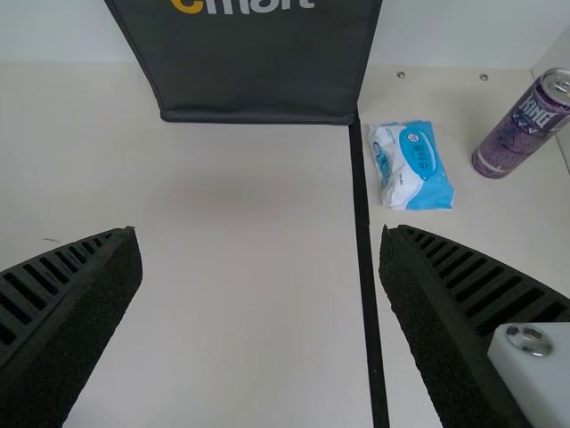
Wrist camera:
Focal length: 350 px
[request] Which image half, left or right, should the arm drop a lid in so it is on the other side from the white-and-blue pack?
[reply] left
[request] Which way should the white-and-blue pack slide to reach the farther side edge of the photo, right or left?
[reply] left
